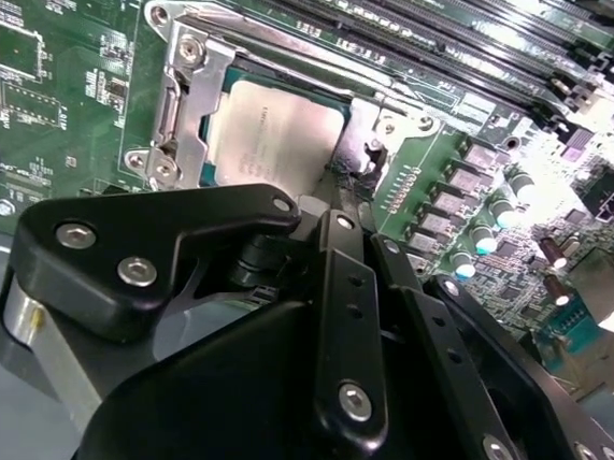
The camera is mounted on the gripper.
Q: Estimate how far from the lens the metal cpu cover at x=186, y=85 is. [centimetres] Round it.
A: Its depth is about 14 cm.
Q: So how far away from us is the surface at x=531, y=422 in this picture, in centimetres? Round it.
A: Maybe 9 cm.
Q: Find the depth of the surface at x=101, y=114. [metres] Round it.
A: About 0.15 m.
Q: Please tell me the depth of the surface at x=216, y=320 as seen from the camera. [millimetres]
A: Maybe 200 mm.
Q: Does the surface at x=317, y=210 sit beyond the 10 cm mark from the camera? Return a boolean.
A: true
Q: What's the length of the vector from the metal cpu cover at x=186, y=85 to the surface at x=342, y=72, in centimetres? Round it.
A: Around 5 cm.
